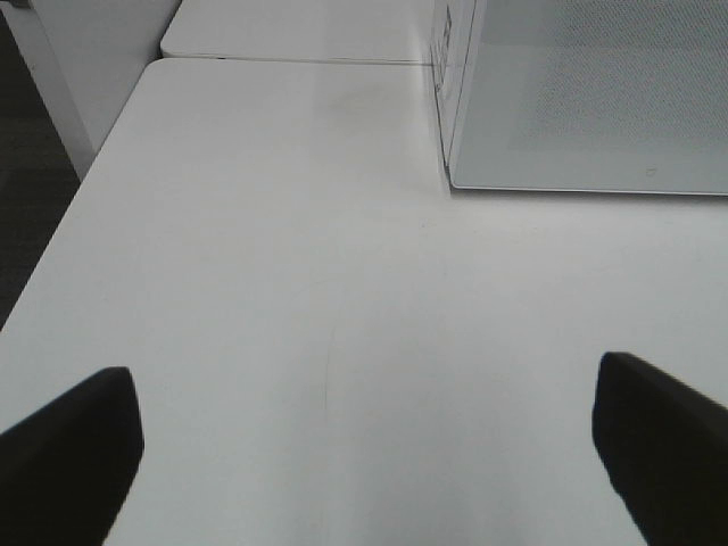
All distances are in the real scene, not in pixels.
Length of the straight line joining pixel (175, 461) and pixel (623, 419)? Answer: ~32.4 cm
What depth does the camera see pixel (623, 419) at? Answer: 10.9 cm from the camera.
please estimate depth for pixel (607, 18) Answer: Somewhere near 41.2 cm.
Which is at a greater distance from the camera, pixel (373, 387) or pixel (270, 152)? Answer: Pixel (270, 152) is further.
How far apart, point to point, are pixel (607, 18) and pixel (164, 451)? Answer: Approximately 43.1 cm.
